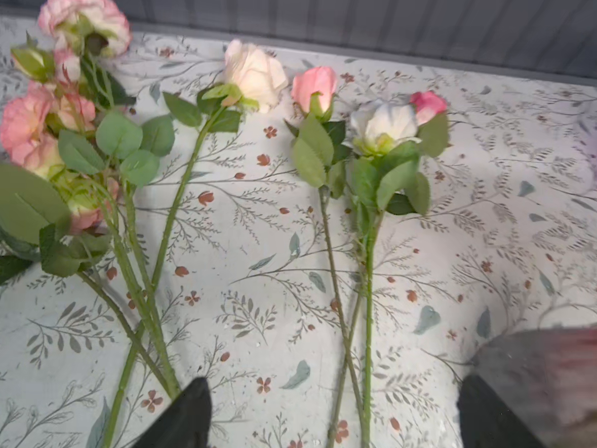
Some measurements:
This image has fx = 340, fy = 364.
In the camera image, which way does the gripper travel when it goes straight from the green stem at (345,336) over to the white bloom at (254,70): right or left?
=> Left
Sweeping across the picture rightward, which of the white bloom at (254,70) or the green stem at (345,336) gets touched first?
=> The white bloom
